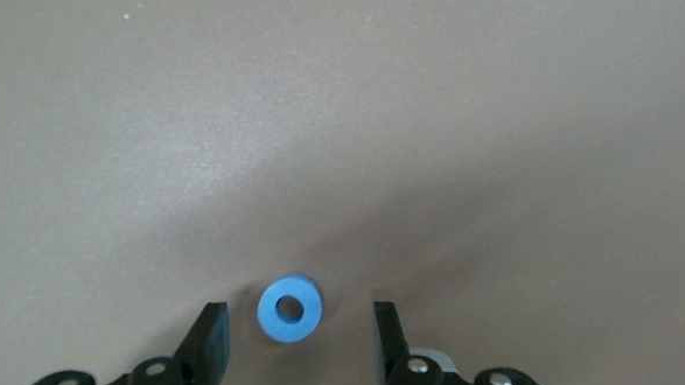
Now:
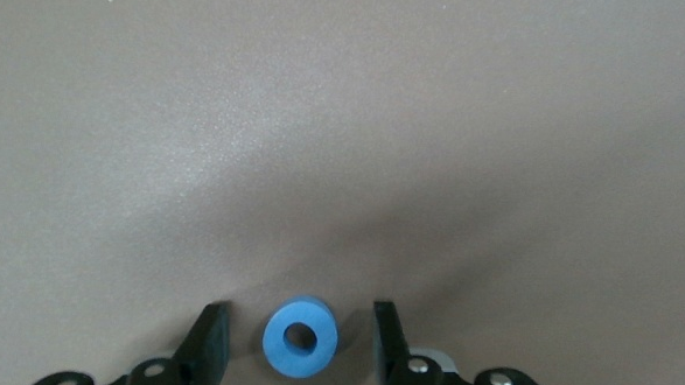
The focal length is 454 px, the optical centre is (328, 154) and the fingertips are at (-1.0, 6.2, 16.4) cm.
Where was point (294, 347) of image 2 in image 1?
[284, 316]
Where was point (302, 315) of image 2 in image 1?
[291, 289]
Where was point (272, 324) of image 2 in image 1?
[265, 297]
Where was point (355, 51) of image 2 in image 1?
[338, 64]
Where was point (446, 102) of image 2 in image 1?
[416, 108]
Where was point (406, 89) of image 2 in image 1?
[382, 97]
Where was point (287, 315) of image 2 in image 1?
[279, 289]
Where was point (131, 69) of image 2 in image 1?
[144, 77]
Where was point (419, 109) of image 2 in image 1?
[393, 114]
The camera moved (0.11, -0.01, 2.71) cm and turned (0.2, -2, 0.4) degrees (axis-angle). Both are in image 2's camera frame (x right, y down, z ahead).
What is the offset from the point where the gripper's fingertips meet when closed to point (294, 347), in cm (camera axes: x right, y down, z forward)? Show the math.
In image 1: (284, 316)
Lens distortion: small
Corrected for the turn = (284, 316) rotated by (-0.2, 2, -0.4) degrees = (301, 318)
Disparity in y = 318 - 347 = -29 px
Pixels from centre = 318 - 154 = 164 px
Depth = (focal length * move down - pixels from centre * move ahead) / disparity = (454 * (-0.01) - 164 * 2.71) / (-29) = (-4.54 - 444.44) / (-29) = -448.98 / (-29) = 15.5 cm
Right of the camera = (x - centre x) * depth / focal length = (294 - 328) * 15.5 / 454 = -1.2 cm
Down from the camera = (y - centre y) * depth / focal length = (347 - 154) * 15.5 / 454 = 6.6 cm
Offset = (right, down, depth) - fingertips = (-1.2, 6.6, 15.5) - (-1.0, 6.2, 16.4) = (-0.2, 0.4, -0.9) cm
Between the fingers? yes
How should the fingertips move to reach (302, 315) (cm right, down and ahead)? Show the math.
In image 1: (291, 289)
Lens distortion: small
Corrected for the turn = (291, 289) rotated by (-0.2, 2, -0.4) degrees = (308, 291)
Disparity in y = 291 - 315 = -24 px
Pixels from centre = 291 - 154 = 137 px
Depth = (focal length * move down - pixels from centre * move ahead) / disparity = (454 * (-0.01) - 137 * 2.71) / (-24) = (-4.54 - 371.27) / (-24) = -375.81 / (-24) = 15.7 cm
Right of the camera = (x - centre x) * depth / focal length = (302 - 328) * 15.7 / 454 = -0.9 cm
Down from the camera = (y - centre y) * depth / focal length = (315 - 154) * 15.7 / 454 = 5.6 cm
Offset = (right, down, depth) - fingertips = (-0.9, 5.6, 15.7) - (-1.0, 6.2, 16.4) = (0.1, -0.6, -0.7) cm
Between the fingers? yes
